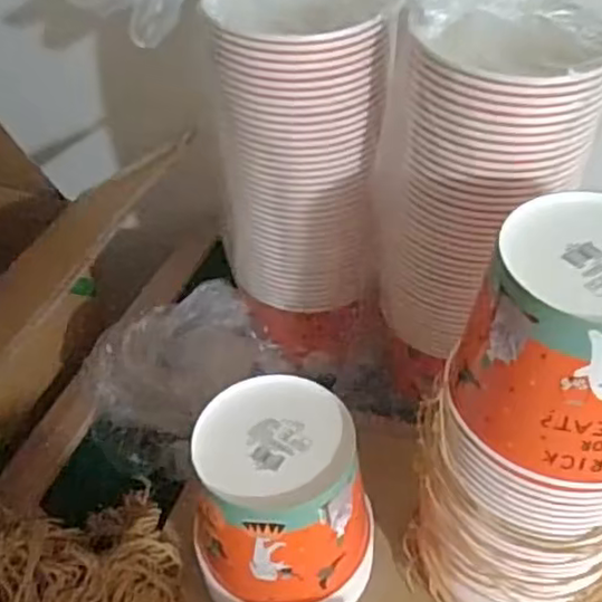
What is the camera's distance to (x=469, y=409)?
0.513 metres

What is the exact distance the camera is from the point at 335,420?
0.599 metres

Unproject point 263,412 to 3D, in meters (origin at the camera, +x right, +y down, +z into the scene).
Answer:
(-0.031, 0.092, 0.609)

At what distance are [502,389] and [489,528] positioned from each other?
0.133 metres

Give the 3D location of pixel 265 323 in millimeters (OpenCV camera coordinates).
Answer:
(-40, 25, 823)

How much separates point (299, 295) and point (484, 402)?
0.299m

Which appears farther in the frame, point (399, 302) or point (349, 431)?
point (399, 302)

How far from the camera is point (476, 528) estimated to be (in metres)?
0.551

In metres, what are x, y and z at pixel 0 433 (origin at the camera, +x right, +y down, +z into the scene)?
(-0.334, 0.148, 0.826)

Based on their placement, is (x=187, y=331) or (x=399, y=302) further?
(x=187, y=331)

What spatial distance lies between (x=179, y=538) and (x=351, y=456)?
23.8 cm

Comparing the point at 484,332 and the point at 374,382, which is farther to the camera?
the point at 374,382

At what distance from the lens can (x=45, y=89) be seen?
1.241 metres

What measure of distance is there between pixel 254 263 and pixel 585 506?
1.277 ft

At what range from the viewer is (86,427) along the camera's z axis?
811 mm

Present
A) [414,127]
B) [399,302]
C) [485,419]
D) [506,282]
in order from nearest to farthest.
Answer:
[506,282], [485,419], [414,127], [399,302]

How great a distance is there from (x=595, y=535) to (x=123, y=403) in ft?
1.628

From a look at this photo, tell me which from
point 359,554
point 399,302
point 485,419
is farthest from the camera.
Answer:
point 399,302

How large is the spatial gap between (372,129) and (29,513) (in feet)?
1.574

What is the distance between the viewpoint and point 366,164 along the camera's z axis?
2.187 ft

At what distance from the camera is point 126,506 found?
732 millimetres

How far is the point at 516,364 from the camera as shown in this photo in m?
0.451

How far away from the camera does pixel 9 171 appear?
789mm
